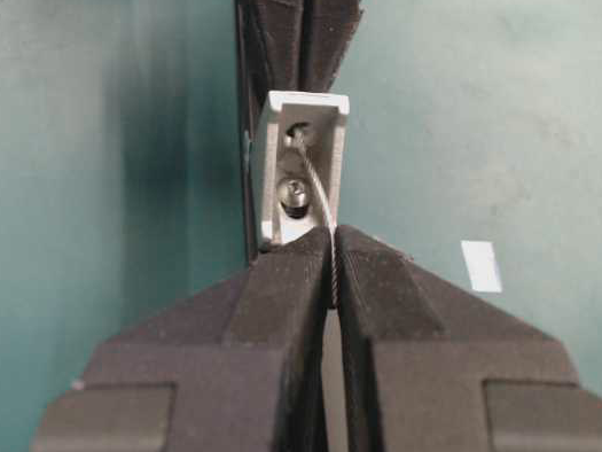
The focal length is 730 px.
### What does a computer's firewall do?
Blocks unwanted network traffic

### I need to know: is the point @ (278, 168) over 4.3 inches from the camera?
Yes

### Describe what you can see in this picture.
Two dark gripper fingers are pinching a thin metal cable that comes from a silvery metal bracket, with a green surface behind.

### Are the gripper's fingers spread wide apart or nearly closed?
They are nearly closed, pinching the cable between their tips.

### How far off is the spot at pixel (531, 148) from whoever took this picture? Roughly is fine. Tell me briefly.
Estimated at 10 inches.

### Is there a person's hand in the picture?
No, there's no hand in view.

